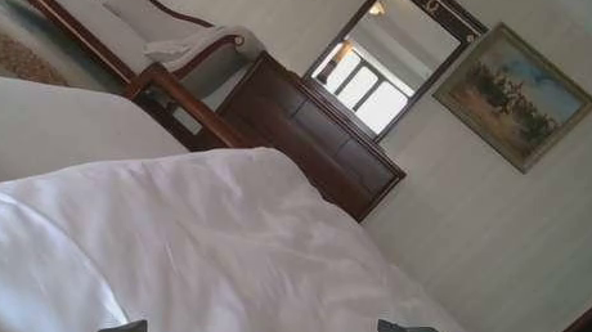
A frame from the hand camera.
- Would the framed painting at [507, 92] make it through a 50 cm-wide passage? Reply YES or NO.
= NO
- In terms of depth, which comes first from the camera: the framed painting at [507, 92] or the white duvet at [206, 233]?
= white duvet
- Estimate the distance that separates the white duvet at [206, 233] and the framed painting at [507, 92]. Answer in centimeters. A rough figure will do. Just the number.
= 336
